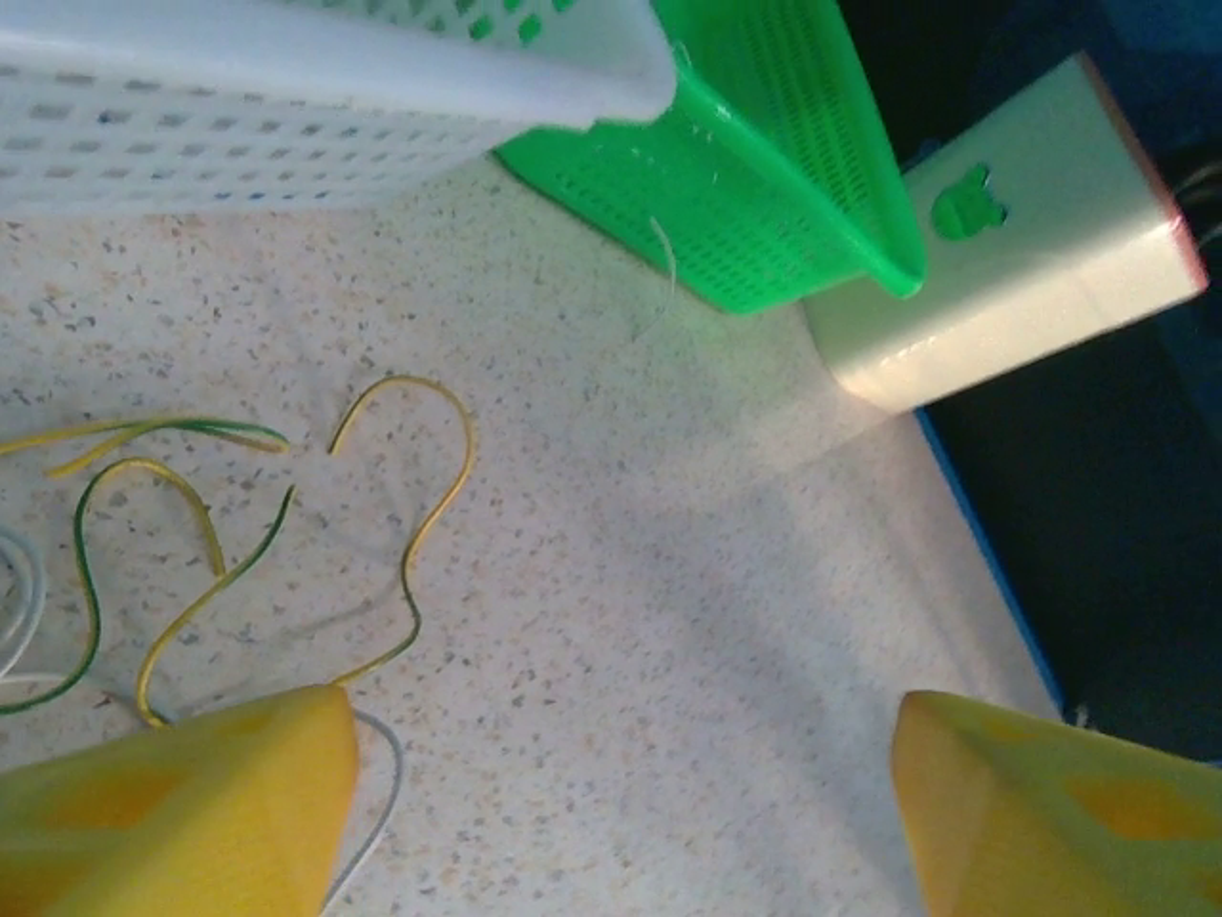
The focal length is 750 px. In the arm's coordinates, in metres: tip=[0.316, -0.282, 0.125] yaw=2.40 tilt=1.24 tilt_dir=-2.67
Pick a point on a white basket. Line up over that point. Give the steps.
White basket: pixel (142, 106)
Going straight down, the gripper lands at: (248, 828)
Offset right in the picture ≈ -0.079 m
Offset up in the picture ≈ 0.098 m
Picture right, in the arm's axes = (cos(yaw), sin(yaw)) = (cos(2.40), sin(2.40)) = (-0.737, 0.675)
Picture up, in the arm's axes = (-sin(yaw), cos(yaw)) = (-0.675, -0.737)
Move = offset right * picture right + offset up * picture up = -0.079 * (-0.737, 0.675) + 0.098 * (-0.675, -0.737) = (-0.008, -0.126) m
Goal = tip + move = (0.316, -0.282) + (-0.008, -0.126) = (0.308, -0.408) m
Distance to move = sqrt((-0.008)^2 + (-0.126)^2) = 0.126 m
Lined up before the move (within 0.02 m)? 0.126 >= 0.02, so no
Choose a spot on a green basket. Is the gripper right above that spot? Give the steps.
Green basket: pixel (766, 180)
Going straight down, the gripper lands at: (248, 828)
Offset right in the picture ≈ 0.097 m
Offset up in the picture ≈ 0.235 m
Picture right, in the arm's axes = (cos(yaw), sin(yaw)) = (cos(2.40), sin(2.40)) = (-0.737, 0.675)
Picture up, in the arm's axes = (-sin(yaw), cos(yaw)) = (-0.675, -0.737)
Move = offset right * picture right + offset up * picture up = 0.097 * (-0.737, 0.675) + 0.235 * (-0.675, -0.737) = (-0.230, -0.108) m
Goal = tip + move = (0.316, -0.282) + (-0.230, -0.108) = (0.086, -0.390) m
Distance to move = sqrt((-0.230)^2 + (-0.108)^2) = 0.254 m
Lined up (within 0.02 m)? 0.254 >= 0.02, so no
